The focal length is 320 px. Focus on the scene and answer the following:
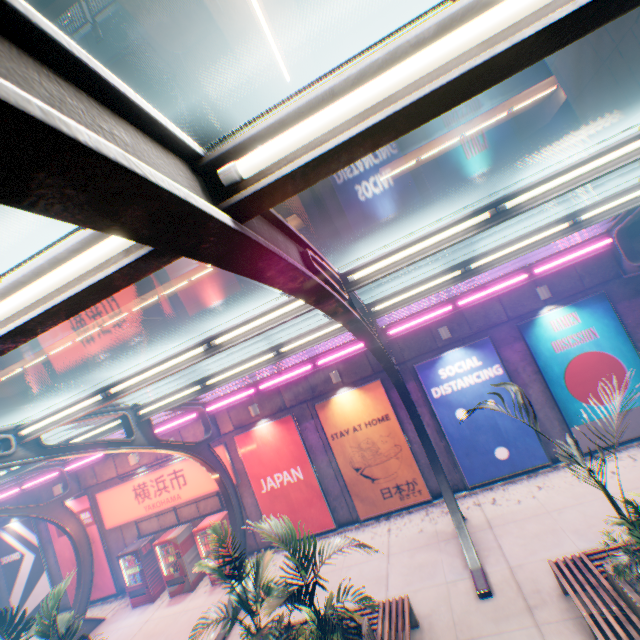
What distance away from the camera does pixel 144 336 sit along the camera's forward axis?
39.7m

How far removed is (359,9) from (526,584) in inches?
623

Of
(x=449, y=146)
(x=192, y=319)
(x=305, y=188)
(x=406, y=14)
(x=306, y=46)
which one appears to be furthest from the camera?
(x=192, y=319)

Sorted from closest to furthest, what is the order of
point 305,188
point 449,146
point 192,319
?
point 305,188 → point 449,146 → point 192,319

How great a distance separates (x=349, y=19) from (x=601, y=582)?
43.0 feet

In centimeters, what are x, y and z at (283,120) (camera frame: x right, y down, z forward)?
(-16, -86, 139)

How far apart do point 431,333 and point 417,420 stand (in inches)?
122

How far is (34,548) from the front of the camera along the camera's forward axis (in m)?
14.9

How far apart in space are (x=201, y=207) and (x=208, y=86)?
31.5 feet

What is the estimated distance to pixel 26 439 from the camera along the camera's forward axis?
20.8 ft

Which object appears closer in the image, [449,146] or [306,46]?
[306,46]

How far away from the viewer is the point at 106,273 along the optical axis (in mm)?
1558

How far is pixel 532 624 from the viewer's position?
591cm

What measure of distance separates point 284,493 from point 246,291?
26.2 meters

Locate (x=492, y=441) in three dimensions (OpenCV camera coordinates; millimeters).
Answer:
(5669, 3993, 10516)

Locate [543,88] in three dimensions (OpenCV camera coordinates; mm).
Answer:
(10760, -11145, 15406)

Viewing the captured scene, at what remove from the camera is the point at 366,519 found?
453 inches

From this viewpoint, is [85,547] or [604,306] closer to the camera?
[604,306]

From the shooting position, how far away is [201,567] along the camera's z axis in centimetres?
621

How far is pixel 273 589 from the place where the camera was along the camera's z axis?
598cm

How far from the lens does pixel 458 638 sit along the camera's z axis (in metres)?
6.22

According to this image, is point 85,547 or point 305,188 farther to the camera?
point 85,547

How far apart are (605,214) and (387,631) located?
31.2 feet
